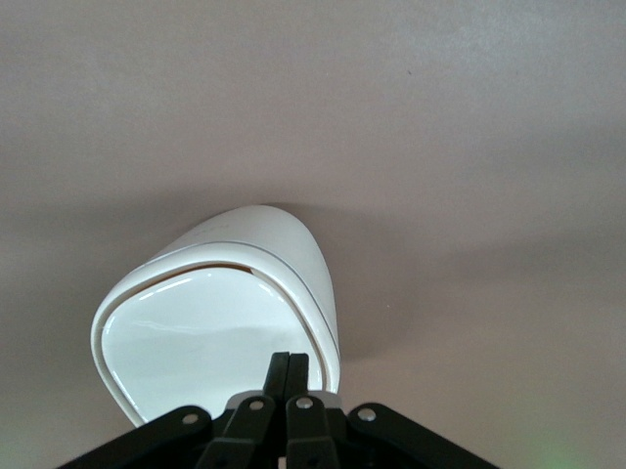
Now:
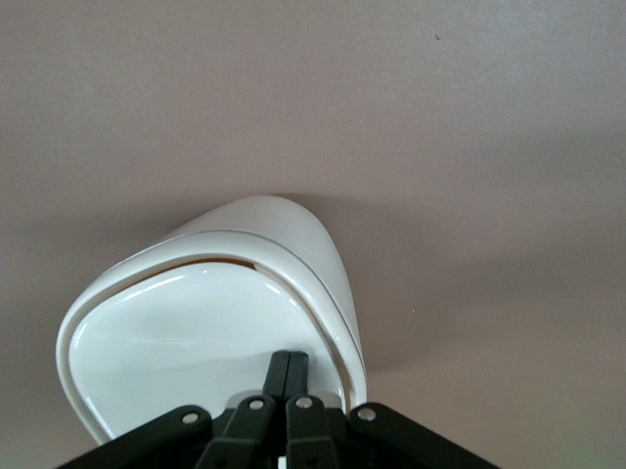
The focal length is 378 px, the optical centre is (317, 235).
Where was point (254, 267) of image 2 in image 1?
[251, 271]
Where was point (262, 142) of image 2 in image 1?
[259, 156]
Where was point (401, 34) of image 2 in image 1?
[382, 68]
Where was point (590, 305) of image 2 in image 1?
[540, 306]
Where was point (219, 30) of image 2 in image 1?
[224, 58]
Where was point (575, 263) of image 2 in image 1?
[528, 269]
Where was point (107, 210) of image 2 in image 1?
[119, 210]
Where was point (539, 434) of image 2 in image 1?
[494, 416]
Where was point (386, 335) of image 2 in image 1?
[363, 327]
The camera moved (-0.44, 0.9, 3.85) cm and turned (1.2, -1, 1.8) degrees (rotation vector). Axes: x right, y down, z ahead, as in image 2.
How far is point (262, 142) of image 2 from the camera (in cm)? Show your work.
Match in image 1: (259, 156)
Lens distortion: small
Without the rotation = (259, 156) rotated by (-1.2, 1, -1.8) degrees = (264, 166)
Shift in y = 166 - 142 = 24 px
Pixels from centre = 166 - 235 = -69 px
Depth = (focal length · move down - pixels from centre · move ahead) / shift = (378 · 0.9 - (-69) · 3.85) / 24 = (340.2 - (-265.65)) / 24 = 605.85 / 24 = 25.2 cm
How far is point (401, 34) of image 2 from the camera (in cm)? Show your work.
Match in image 1: (382, 68)
Lens distortion: small
Without the rotation = (382, 68) rotated by (-1.2, 1, -1.8) degrees = (383, 75)
Shift in y = 75 - 34 = 41 px
Pixels from centre = 75 - 235 = -160 px
Depth = (focal length · move down - pixels from centre · move ahead) / shift = (378 · 0.9 - (-160) · 3.85) / 41 = (340.2 - (-616)) / 41 = 956.2 / 41 = 23.3 cm
